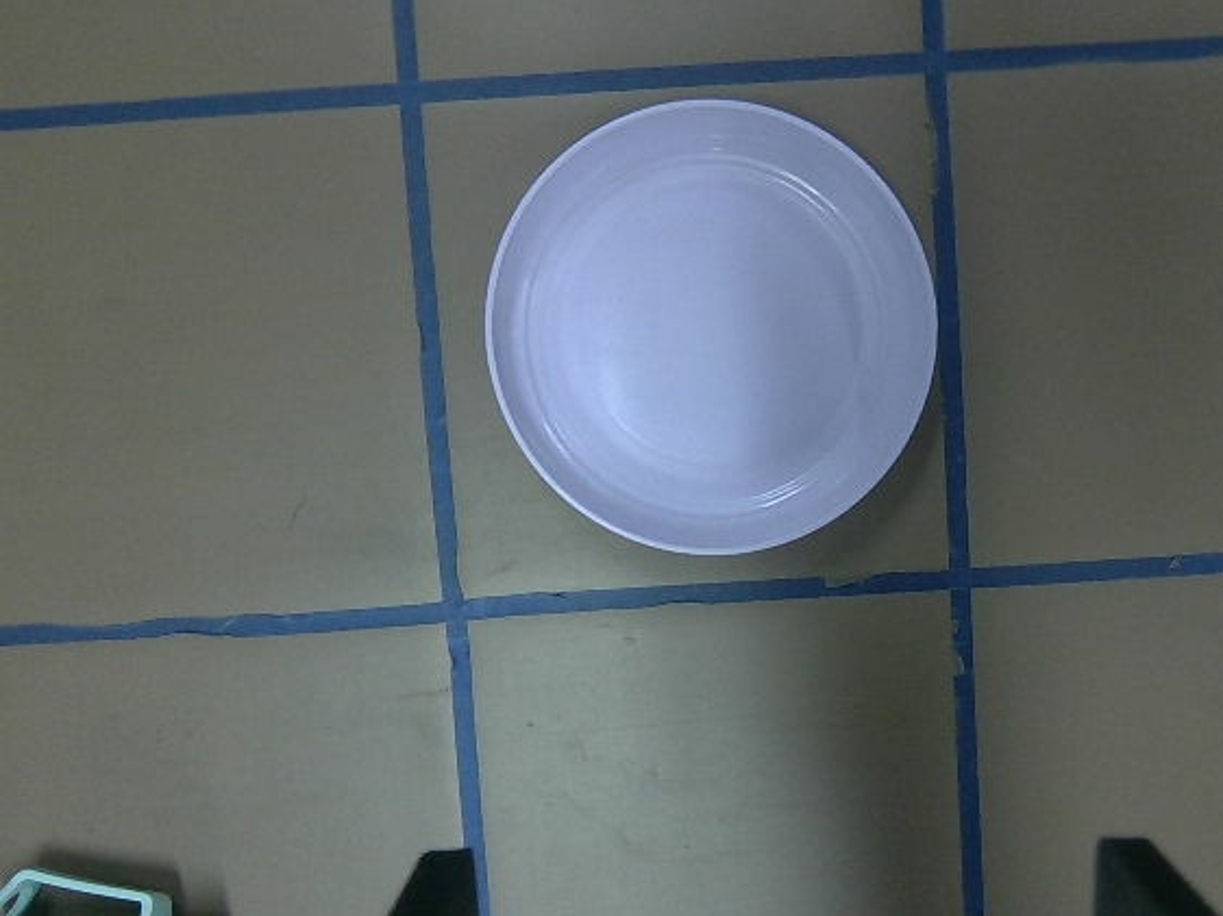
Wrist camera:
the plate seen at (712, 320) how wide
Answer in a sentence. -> Measured across, the plate seen at (712, 320) comes to 20.1 centimetres.
